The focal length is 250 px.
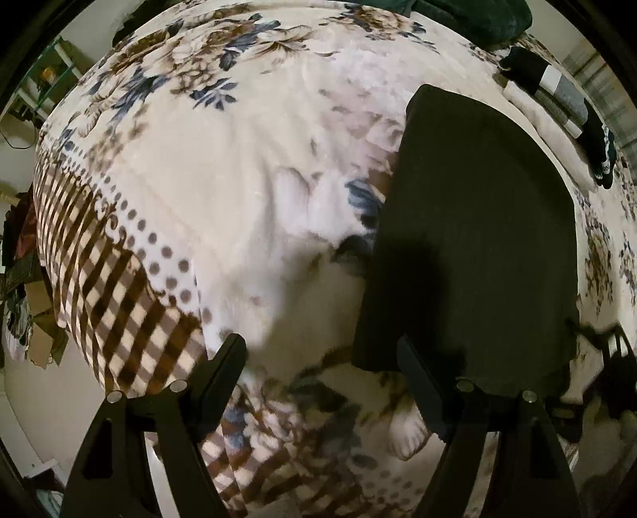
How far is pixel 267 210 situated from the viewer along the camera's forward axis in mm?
176

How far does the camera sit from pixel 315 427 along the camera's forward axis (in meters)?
0.158

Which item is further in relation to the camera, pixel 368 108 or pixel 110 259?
pixel 368 108

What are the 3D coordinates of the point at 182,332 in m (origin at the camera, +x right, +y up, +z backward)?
(-0.105, -0.048, -0.161)

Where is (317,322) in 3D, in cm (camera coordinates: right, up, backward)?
(-0.2, -3.7, -16.8)

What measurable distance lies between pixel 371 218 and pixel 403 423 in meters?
0.167

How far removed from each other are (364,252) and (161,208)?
0.171m

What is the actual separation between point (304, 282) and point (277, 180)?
0.082 meters

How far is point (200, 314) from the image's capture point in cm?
16.4

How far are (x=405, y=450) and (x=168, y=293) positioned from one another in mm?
236

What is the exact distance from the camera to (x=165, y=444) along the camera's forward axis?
4.1cm

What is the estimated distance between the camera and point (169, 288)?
16.4 cm

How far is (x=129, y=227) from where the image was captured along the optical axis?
16.6cm

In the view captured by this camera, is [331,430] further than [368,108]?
No

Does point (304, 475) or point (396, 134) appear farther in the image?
point (396, 134)

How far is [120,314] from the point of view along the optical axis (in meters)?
0.156

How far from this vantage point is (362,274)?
17.4 cm

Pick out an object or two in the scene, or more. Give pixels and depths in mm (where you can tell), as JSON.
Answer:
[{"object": "floral blanket", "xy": [239, 179], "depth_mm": 178}, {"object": "dark garment", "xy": [477, 239]}]
